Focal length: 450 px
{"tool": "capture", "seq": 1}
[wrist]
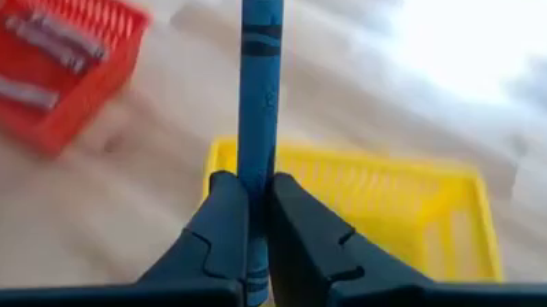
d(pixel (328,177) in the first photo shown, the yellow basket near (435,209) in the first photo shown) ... 7 cm
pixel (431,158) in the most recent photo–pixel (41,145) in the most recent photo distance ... 27 cm
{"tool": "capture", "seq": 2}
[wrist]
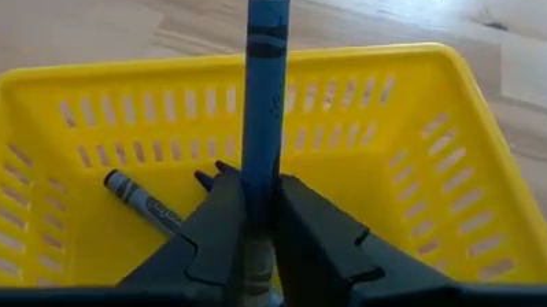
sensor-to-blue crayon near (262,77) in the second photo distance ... 9 cm
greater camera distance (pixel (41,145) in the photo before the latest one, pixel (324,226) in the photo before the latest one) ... pixel (41,145) in the photo before the latest one
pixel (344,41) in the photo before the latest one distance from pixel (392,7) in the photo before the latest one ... 7 cm
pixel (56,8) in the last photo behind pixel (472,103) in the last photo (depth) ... 7 cm
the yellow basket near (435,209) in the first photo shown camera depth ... 28 cm
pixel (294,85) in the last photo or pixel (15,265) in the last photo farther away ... pixel (294,85) in the last photo
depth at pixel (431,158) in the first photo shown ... 33 cm
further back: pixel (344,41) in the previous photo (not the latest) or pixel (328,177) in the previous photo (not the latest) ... pixel (344,41) in the previous photo (not the latest)
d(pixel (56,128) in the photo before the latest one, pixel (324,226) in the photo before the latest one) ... 23 cm
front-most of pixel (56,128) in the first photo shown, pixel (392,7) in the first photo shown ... pixel (56,128) in the first photo shown
